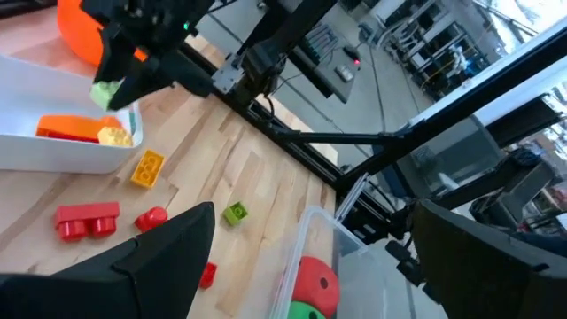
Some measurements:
For pixel (73, 240) and pixel (334, 209), whose distance to the camera is larger? -> pixel (334, 209)
Can you tell me whether pixel (50, 159) or pixel (306, 151) is closer to the camera? -> pixel (50, 159)
distance from pixel (73, 240) to pixel (334, 209)? -> roughly 55.8 centimeters
